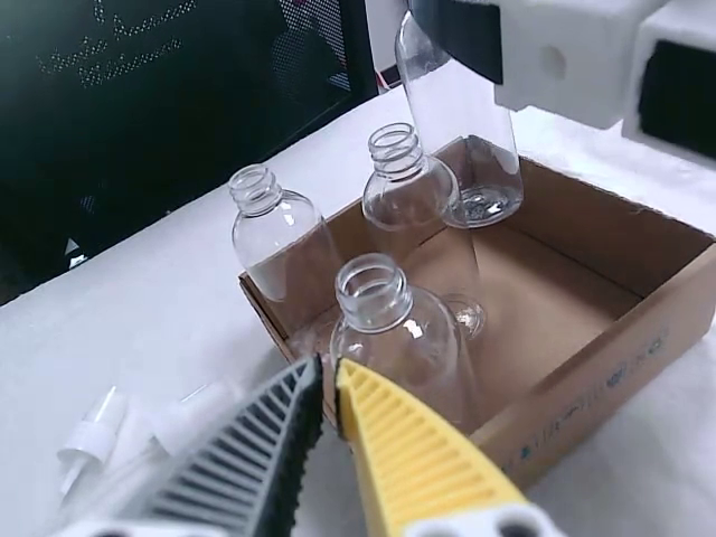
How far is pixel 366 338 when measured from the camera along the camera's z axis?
0.518 feet

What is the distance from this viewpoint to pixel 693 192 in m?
0.31

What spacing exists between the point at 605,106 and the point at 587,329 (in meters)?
0.16

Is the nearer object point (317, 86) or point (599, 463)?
point (599, 463)

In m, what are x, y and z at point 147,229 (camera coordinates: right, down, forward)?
(-0.222, -0.046, 0.531)

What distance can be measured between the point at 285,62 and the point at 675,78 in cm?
63.9

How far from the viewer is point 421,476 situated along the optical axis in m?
0.10

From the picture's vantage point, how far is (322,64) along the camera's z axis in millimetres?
728

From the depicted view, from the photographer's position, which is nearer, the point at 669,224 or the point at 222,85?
the point at 669,224

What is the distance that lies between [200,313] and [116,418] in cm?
9.2

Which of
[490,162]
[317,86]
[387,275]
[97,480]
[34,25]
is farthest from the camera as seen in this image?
[317,86]

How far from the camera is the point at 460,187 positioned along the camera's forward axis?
22.4 cm

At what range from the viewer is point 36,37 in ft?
1.65

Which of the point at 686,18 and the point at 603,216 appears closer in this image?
the point at 686,18

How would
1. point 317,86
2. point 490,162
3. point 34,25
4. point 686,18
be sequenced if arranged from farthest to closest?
point 317,86 > point 34,25 > point 490,162 > point 686,18

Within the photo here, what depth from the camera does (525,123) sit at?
425mm

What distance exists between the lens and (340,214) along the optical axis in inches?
12.41

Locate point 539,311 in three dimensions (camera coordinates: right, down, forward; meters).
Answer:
(0.100, 0.021, 0.279)

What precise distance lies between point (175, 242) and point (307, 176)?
142mm

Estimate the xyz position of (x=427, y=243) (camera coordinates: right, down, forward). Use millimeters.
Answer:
(32, -14, 233)

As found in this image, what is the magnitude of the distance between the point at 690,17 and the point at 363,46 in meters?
0.70

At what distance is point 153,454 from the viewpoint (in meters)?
0.30

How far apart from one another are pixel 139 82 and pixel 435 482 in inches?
23.90
